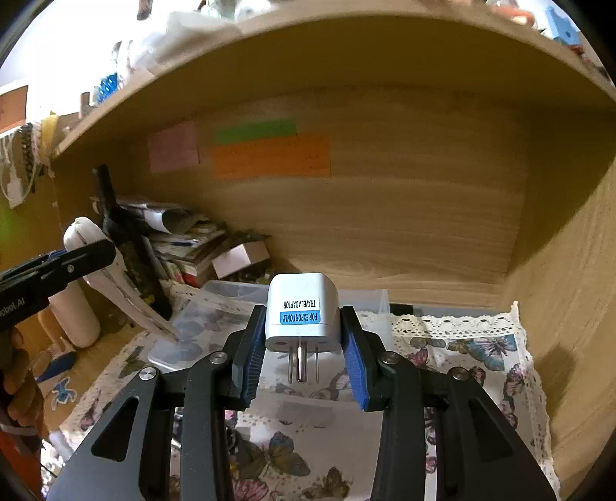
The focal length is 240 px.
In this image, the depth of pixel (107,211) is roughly 270 millimeters.
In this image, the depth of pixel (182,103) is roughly 225 millimeters.
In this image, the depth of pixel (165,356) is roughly 225 millimeters.
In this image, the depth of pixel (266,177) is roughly 361 millimeters.
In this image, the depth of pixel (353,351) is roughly 84 millimeters.
